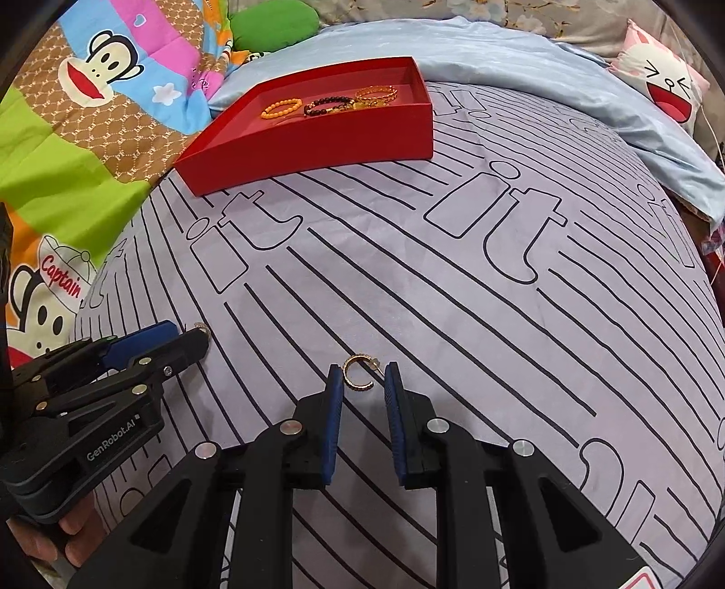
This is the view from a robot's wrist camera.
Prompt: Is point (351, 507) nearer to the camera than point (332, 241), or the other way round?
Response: Point (351, 507)

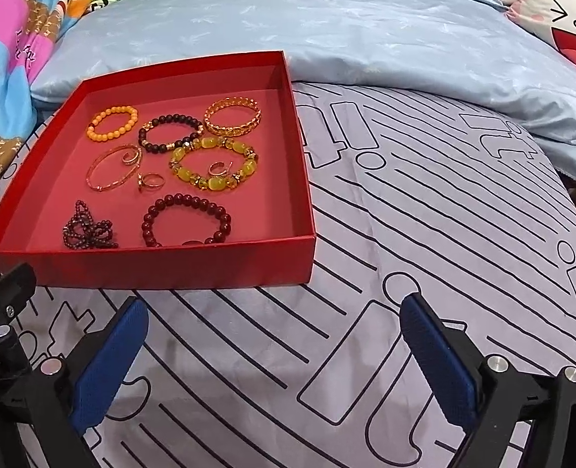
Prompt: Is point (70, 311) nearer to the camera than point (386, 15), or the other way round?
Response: Point (70, 311)

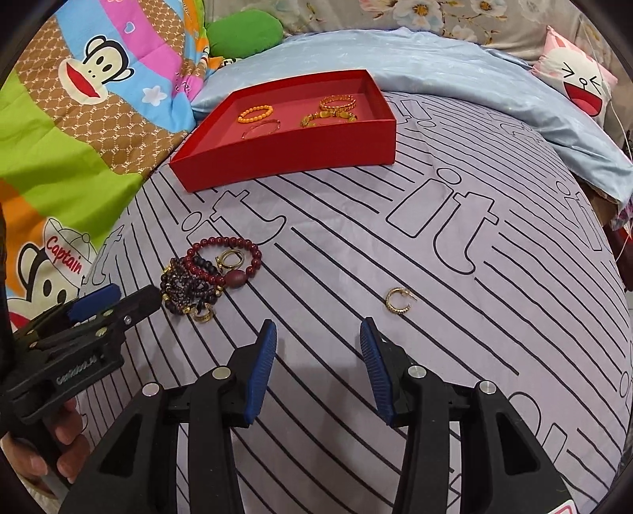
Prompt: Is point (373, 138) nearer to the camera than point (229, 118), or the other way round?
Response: Point (373, 138)

